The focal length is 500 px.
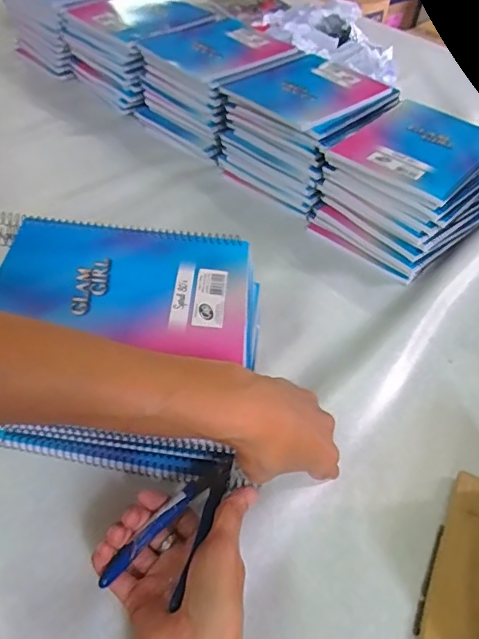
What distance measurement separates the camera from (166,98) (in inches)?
30.32

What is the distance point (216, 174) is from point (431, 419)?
1.501 feet

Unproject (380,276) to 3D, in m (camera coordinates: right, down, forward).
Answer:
(0.170, -0.053, 0.605)

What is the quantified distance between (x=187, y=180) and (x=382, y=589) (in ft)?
1.848

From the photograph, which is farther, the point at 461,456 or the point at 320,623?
the point at 461,456

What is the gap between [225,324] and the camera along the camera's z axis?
0.380 meters

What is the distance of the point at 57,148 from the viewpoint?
2.445 feet

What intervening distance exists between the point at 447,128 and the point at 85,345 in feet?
1.891

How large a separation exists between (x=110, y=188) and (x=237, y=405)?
0.501 metres

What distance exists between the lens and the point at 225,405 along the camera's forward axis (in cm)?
27.8

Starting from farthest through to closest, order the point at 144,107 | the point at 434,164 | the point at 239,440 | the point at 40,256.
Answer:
the point at 144,107
the point at 434,164
the point at 40,256
the point at 239,440

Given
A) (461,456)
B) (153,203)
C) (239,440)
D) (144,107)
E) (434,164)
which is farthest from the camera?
(144,107)

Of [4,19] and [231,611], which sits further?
[4,19]

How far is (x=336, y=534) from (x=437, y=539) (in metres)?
0.080

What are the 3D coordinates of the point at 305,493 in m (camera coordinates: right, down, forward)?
(0.054, 0.141, 0.405)

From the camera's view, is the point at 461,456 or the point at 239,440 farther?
the point at 461,456

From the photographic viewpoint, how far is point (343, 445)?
43.9 cm

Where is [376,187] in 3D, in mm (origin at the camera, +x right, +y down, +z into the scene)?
(159, -153, 580)

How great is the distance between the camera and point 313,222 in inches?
26.05

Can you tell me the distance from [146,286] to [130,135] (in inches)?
19.16

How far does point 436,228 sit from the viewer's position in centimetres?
56.0

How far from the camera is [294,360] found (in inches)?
19.97

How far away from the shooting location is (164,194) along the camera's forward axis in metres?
0.695
